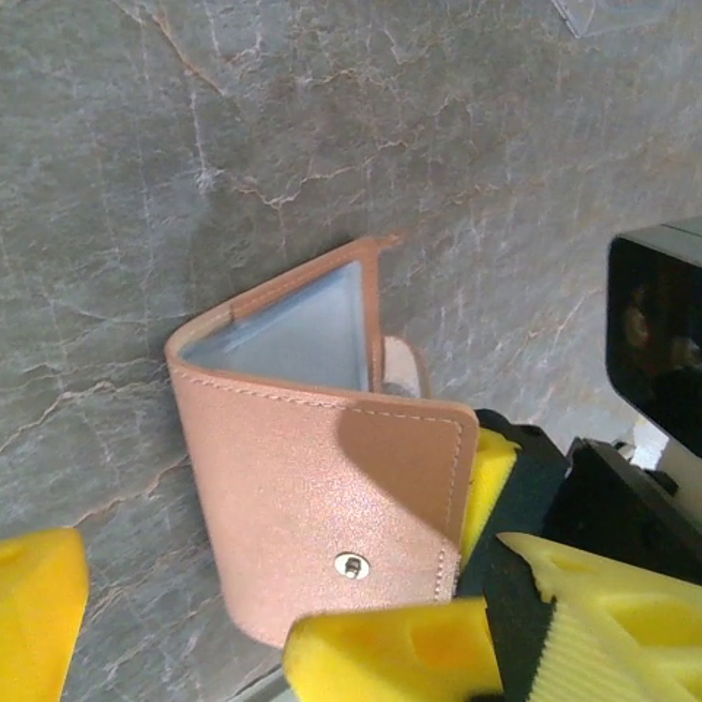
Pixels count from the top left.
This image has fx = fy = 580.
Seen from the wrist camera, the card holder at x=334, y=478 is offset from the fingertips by 1.2 centimetres to the right.
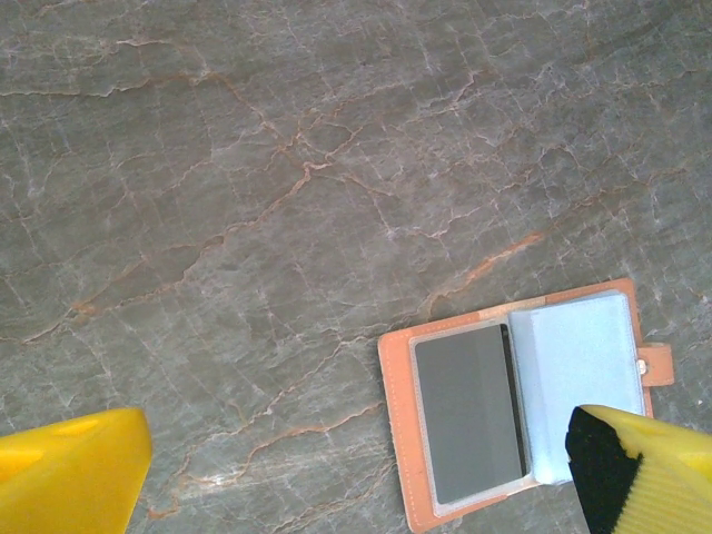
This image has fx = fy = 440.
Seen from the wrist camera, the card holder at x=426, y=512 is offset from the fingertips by 3.7 centimetres to the right.
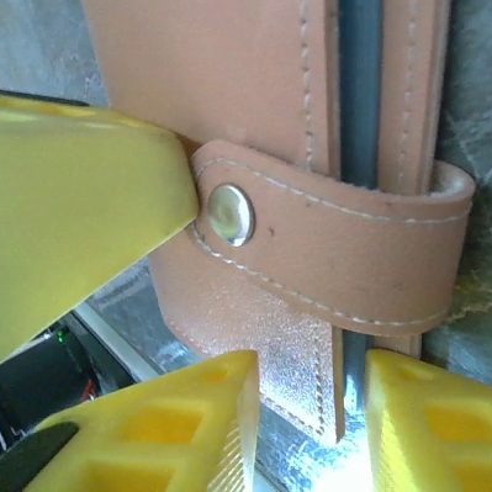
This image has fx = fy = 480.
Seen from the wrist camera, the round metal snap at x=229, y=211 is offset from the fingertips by 1.3 centimetres to the left.
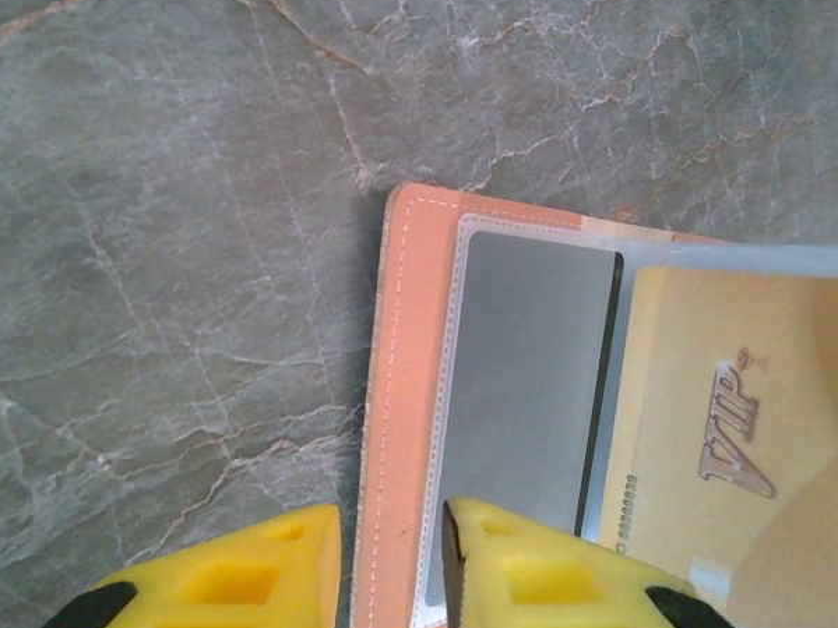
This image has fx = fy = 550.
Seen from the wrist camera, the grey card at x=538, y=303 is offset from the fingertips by 3.6 centimetres to the right.
